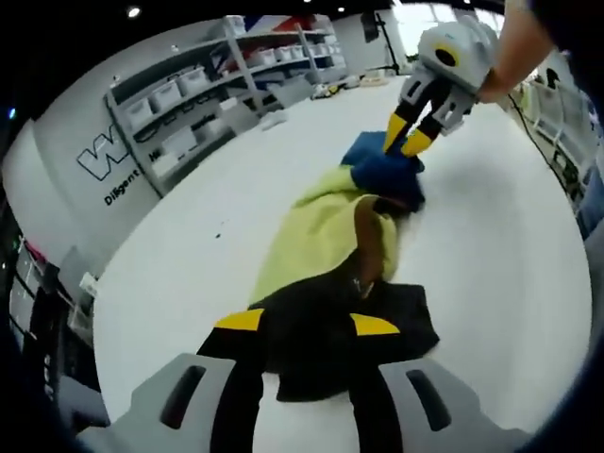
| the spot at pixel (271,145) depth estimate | 23 in |
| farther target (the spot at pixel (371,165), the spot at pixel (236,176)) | The spot at pixel (236,176) |
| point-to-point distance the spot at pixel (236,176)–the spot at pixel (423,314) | 20 in |
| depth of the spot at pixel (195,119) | 81 in |
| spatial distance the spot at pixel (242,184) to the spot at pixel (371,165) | 13 in |
